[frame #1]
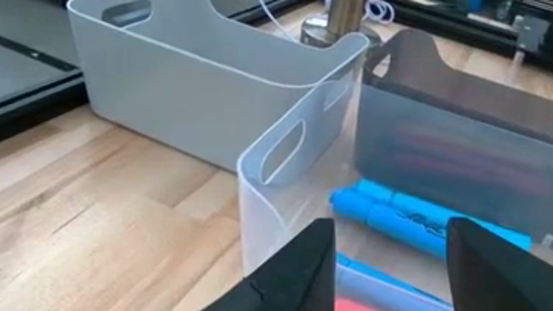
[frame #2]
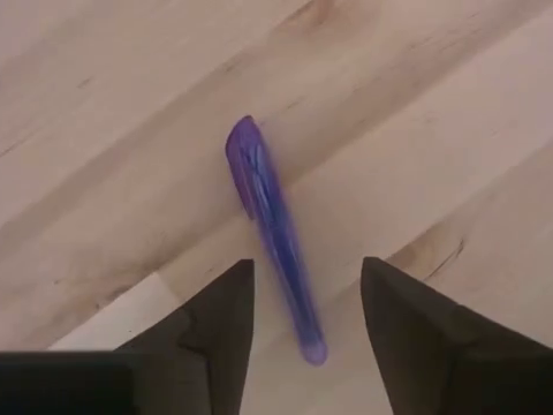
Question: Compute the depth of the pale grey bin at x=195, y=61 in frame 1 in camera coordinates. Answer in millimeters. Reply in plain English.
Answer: Maybe 318mm.

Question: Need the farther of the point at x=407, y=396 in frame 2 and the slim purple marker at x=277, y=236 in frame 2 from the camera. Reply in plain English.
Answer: Probably the slim purple marker at x=277, y=236 in frame 2.

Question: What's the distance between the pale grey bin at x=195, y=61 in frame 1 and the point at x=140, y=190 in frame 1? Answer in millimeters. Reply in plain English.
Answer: They're about 89mm apart.

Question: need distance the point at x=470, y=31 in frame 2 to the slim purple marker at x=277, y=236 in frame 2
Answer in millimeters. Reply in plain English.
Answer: roughly 105mm

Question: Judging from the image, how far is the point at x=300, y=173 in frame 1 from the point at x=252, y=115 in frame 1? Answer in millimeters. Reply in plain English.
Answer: Around 57mm.

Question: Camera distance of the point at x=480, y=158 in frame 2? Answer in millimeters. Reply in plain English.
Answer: Around 141mm.

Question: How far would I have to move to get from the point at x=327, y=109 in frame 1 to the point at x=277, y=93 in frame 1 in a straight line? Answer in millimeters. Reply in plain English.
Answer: Straight line: 50mm.

